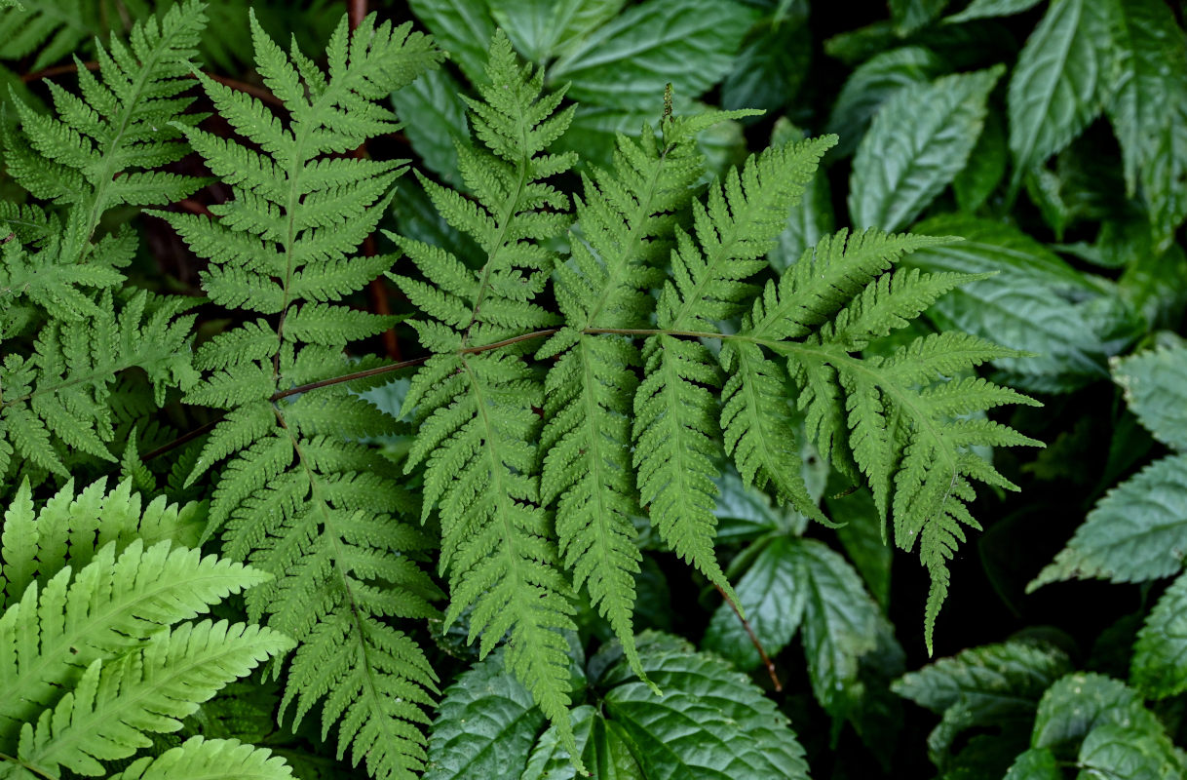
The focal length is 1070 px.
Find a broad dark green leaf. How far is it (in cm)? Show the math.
Location: (697, 719)
Edges: (590, 669), (806, 765)
Size in the image = sqrt((806 - 590)^2 + (765 - 669)^2) = 236 px
Actual size ≈ 8.0 cm
Depth = focal length * actual size / size in the image = 1070 * 8.0 / 236 = 36.3 cm
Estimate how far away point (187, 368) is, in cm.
31.3
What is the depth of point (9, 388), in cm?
30.8
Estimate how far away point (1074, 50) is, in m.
0.44
